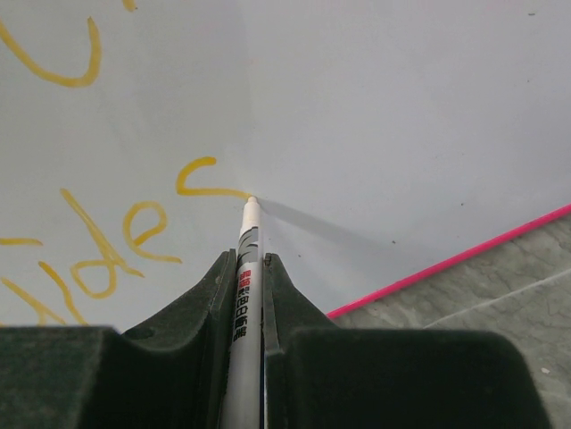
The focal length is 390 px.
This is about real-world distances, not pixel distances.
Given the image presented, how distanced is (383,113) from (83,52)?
0.399 ft

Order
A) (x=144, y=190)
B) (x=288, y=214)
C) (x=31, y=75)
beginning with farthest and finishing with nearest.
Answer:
(x=288, y=214)
(x=144, y=190)
(x=31, y=75)

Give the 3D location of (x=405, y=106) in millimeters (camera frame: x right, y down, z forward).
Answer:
(51, -46, 169)

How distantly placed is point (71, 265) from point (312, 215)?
125 mm

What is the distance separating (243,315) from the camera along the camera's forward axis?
0.359 feet

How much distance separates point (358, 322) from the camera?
26.4cm

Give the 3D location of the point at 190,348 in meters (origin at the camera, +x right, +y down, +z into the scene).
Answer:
(-0.015, 0.021, 0.061)

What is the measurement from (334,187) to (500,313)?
5.90 inches

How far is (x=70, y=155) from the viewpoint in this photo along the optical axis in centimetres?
15.8

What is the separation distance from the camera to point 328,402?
3.1 cm

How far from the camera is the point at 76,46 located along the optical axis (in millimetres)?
136

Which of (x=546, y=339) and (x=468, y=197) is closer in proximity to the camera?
(x=468, y=197)

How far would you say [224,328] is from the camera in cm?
9.9

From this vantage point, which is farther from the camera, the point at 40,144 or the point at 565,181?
the point at 565,181

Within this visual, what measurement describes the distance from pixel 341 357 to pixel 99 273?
19.3 centimetres

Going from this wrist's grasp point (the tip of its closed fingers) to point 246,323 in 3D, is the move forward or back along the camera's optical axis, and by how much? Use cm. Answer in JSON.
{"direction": "back", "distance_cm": 4.3}

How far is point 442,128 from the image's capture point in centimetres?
17.8

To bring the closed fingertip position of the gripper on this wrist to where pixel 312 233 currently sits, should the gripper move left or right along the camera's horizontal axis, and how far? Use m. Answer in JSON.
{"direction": "right", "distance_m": 0.027}

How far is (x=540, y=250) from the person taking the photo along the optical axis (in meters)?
0.25

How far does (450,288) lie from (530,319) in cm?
5.0

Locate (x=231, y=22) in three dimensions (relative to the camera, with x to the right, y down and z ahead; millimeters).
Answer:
(-20, -70, 140)

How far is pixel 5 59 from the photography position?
13.4 centimetres

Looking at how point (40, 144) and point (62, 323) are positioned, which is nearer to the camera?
point (40, 144)

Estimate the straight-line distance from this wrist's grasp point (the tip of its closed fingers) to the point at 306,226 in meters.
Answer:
0.06

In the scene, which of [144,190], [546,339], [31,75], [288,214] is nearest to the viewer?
[31,75]

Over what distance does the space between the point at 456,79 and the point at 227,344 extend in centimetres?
14.0

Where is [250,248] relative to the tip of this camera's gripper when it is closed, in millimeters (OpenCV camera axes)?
(0, -5, -4)
